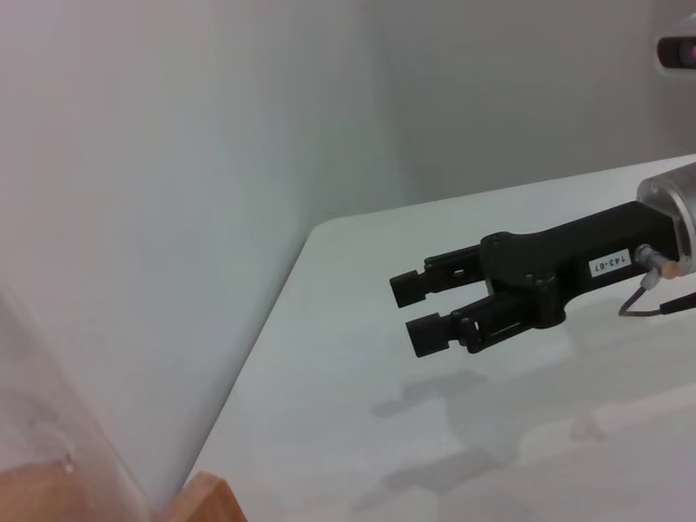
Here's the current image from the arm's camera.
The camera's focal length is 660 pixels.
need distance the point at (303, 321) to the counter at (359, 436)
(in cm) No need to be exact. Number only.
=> 14
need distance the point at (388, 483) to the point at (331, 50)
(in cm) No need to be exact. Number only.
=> 54
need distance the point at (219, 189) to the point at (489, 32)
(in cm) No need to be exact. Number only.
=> 47
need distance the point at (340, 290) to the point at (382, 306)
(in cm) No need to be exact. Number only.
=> 5
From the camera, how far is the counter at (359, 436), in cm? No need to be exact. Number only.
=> 41
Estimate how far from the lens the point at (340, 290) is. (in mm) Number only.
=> 552
